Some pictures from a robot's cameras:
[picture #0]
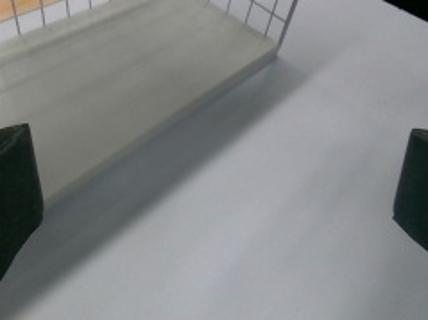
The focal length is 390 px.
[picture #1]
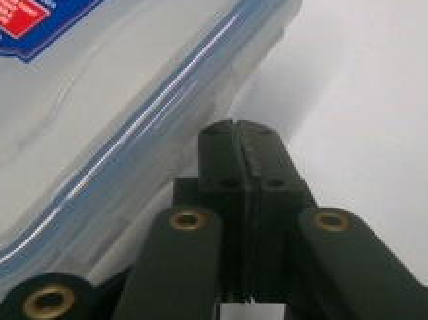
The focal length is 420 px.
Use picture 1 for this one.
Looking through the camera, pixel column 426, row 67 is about 7 in away.
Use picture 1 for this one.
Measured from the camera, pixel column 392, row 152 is 6 in away.
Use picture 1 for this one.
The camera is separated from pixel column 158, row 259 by 3 in.
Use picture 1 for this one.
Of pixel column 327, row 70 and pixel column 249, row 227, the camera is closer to pixel column 249, row 227.
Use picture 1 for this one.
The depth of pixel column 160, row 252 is 3 in.
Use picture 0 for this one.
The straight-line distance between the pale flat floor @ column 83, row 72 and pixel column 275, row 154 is 7 in.
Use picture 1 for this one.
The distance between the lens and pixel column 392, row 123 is 6 in.
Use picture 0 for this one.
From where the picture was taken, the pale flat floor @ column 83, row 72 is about 12 in away.
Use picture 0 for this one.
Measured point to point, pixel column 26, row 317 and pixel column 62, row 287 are 1 in apart.
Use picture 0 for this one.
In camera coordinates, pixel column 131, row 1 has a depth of 15 in.
